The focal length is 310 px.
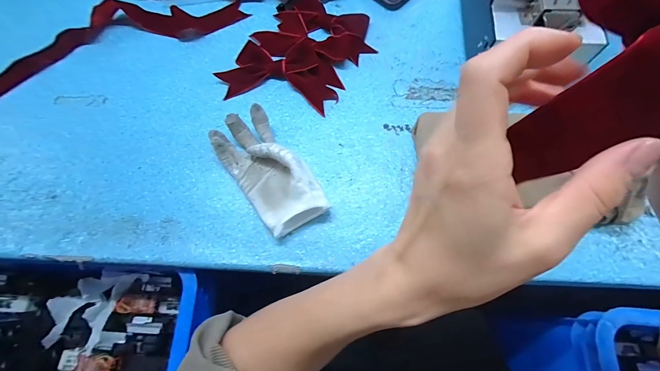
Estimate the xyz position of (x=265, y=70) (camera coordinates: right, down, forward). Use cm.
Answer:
(-8.9, -15.8, 42.4)

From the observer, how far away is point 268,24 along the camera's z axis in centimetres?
46.0

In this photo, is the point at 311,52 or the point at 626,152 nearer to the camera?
the point at 626,152

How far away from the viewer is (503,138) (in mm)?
119

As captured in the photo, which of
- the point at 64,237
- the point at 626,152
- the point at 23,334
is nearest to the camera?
the point at 626,152

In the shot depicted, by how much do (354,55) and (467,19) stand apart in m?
0.179

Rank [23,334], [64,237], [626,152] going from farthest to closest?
[23,334] > [64,237] > [626,152]

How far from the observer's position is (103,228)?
0.362m

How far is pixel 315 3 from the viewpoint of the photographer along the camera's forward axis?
1.506 ft

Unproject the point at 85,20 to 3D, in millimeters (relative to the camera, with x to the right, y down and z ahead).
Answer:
(-365, -246, 460)

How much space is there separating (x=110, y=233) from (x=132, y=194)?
49 millimetres

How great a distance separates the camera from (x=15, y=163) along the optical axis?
39.2 centimetres

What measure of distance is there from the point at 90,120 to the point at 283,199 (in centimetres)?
28.8

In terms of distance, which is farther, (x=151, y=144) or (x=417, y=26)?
(x=417, y=26)

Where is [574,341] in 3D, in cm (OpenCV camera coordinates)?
(29.5, 18.8, 37.2)

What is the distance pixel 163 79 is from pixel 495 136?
45.0cm

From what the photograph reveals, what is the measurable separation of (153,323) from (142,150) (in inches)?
9.25

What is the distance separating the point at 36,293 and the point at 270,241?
368 mm

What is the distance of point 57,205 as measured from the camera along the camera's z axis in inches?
14.41

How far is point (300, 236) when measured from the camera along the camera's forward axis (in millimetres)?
359

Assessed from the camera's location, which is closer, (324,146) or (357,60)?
(324,146)

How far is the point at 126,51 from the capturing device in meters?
0.448

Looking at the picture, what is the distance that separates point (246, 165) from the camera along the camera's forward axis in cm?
37.2
